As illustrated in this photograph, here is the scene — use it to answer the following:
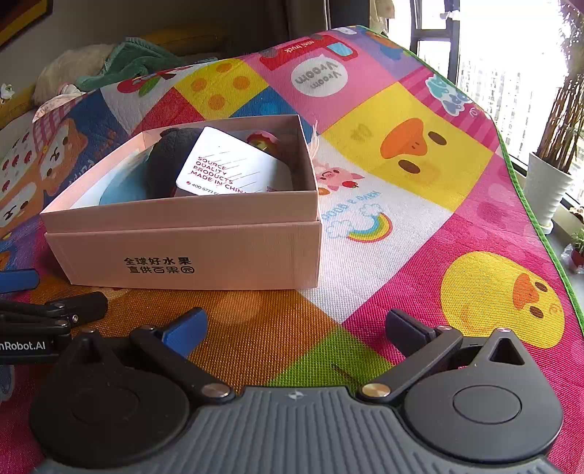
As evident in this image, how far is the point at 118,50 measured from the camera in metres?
0.599

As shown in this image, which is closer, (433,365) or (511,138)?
(433,365)

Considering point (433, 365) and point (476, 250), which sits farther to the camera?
point (476, 250)

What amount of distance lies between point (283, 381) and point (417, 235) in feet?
0.548

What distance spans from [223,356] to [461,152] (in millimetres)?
395

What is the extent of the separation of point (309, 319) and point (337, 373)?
0.124 ft

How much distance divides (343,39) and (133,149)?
38.5cm

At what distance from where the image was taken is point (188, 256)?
151 millimetres

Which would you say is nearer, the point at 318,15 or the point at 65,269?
the point at 65,269

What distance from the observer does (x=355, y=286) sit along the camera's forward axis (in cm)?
17.7

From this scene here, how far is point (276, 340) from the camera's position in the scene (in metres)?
0.145

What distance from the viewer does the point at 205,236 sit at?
0.143m

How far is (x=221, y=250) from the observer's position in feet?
0.491

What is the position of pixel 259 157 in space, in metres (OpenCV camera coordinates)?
(-0.027, -0.066, 0.196)

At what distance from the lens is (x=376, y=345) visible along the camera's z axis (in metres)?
0.141

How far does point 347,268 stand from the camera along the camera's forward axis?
0.626 ft

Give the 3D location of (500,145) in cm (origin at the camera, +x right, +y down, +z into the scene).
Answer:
(33.2, -16.3, 32.6)

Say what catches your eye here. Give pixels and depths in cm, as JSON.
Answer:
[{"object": "white card", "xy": [226, 167], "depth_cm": 16.9}, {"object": "play mat", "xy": [420, 255], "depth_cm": 20.0}]
